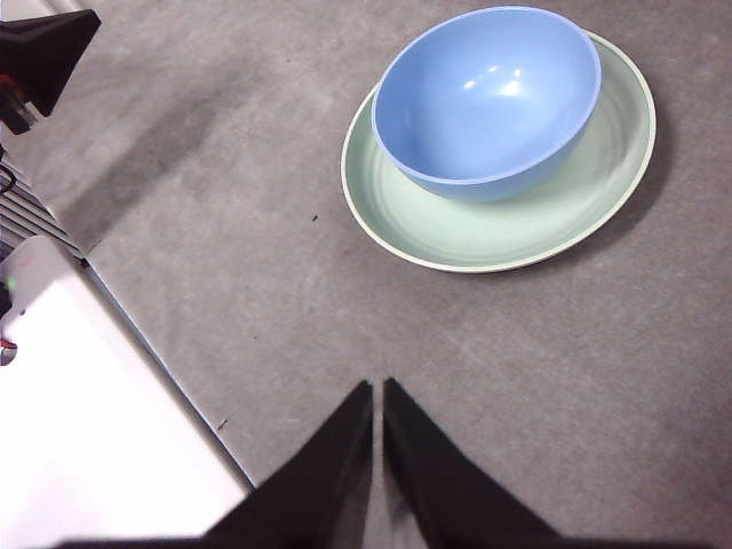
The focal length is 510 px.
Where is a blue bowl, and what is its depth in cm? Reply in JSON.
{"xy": [484, 103], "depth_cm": 35.9}
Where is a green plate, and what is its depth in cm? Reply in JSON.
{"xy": [440, 233], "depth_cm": 34.0}
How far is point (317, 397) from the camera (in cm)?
32.2
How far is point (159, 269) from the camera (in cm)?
41.3
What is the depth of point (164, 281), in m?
0.406
